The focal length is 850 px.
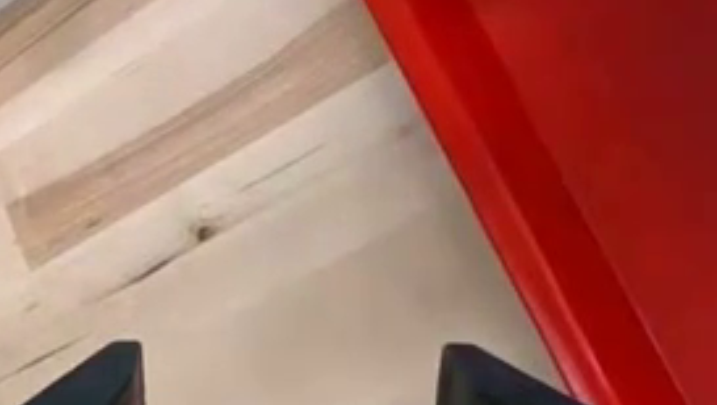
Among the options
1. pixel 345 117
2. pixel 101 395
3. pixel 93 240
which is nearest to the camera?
pixel 101 395

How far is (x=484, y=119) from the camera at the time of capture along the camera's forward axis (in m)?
0.23

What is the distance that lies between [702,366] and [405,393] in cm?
7.6

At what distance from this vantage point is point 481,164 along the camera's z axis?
0.22 metres

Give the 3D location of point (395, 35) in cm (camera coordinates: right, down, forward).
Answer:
(0.9, -4.3, 22.9)

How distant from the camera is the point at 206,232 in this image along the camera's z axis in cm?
26.4

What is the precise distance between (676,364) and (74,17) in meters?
0.21

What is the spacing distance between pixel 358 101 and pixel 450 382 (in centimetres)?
15.8

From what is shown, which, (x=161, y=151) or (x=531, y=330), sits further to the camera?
(x=161, y=151)

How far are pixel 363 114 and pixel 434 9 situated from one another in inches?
1.43

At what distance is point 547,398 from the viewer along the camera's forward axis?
0.301 feet

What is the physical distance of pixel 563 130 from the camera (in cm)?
23.6

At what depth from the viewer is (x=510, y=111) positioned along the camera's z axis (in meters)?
0.23

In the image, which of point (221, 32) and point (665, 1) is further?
point (221, 32)

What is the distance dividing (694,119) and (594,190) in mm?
29

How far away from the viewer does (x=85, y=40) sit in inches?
10.96

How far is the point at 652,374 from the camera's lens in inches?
8.80

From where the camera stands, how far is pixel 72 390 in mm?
85

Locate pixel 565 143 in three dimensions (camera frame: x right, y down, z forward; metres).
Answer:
(0.053, -0.015, 0.236)

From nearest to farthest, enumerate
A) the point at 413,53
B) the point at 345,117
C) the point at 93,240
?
the point at 413,53 < the point at 345,117 < the point at 93,240

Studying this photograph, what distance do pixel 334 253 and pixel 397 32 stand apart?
0.07 m

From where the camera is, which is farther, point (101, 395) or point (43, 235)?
point (43, 235)

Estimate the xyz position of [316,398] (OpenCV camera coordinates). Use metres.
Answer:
(-0.013, 0.058, 0.253)
